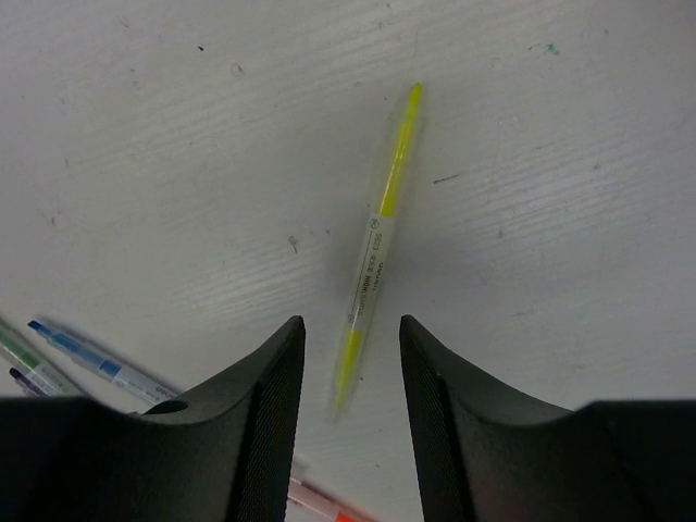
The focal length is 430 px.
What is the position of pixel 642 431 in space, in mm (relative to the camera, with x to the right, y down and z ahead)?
(22, 12, 32)

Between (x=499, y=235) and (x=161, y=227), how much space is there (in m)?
0.134

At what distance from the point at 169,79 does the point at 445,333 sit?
14.3 cm

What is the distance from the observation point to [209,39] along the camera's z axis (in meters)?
0.145

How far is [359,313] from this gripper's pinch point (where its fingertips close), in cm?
2.9

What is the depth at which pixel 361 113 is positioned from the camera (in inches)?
5.91

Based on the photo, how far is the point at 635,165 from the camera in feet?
0.486

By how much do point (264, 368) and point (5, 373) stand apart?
0.188 meters

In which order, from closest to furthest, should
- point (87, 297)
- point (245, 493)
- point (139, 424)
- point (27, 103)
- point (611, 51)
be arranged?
point (139, 424) < point (245, 493) < point (611, 51) < point (27, 103) < point (87, 297)

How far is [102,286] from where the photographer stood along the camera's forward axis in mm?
185

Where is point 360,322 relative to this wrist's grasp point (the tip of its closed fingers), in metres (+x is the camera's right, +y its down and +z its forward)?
(0.003, 0.005, 0.031)

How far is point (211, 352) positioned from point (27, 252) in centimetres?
8.9

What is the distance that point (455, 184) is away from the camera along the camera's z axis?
15.6 centimetres

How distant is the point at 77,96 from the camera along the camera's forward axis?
0.156 metres

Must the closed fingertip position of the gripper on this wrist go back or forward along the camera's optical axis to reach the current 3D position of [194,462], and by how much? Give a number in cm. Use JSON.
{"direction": "back", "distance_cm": 9.8}

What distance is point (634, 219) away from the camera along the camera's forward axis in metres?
0.155

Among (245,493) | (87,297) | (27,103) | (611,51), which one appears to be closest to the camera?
(245,493)

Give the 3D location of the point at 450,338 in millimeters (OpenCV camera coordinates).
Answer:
(39, 30, 180)

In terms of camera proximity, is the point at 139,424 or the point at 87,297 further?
the point at 87,297

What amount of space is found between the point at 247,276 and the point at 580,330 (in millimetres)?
138

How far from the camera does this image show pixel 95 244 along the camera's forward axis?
178 millimetres

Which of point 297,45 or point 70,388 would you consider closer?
point 297,45

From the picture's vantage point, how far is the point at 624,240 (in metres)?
0.158

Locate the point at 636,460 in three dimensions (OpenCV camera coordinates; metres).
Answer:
(0.021, 0.014, 0.031)

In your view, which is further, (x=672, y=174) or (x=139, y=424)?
(x=672, y=174)

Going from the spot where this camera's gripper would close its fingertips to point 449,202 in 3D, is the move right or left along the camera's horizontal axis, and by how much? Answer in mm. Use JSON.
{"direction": "right", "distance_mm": 36}

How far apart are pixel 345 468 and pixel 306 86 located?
0.572 ft
